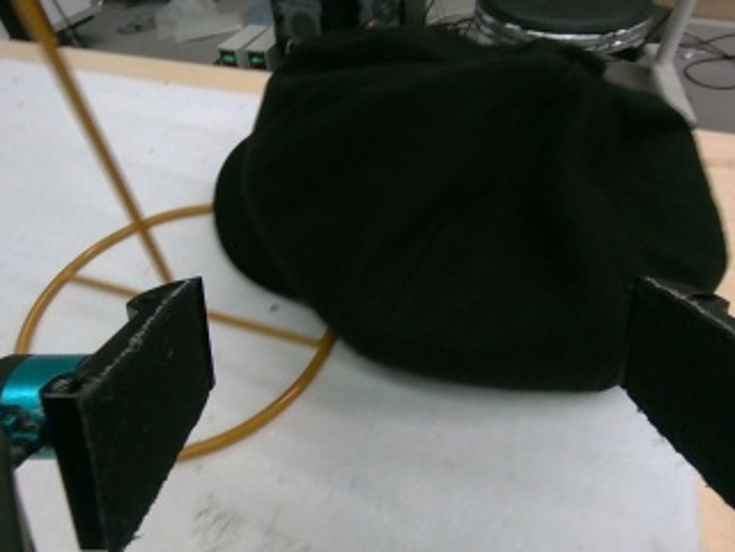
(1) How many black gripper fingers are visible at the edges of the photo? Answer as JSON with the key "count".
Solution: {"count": 2}
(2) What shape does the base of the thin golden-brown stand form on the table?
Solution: The base forms a round ring.
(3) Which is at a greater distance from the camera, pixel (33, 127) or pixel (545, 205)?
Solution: Of pixel (33, 127) and pixel (545, 205), the one farther from the camera is pixel (33, 127).
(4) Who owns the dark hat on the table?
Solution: Can't tell from the photo.
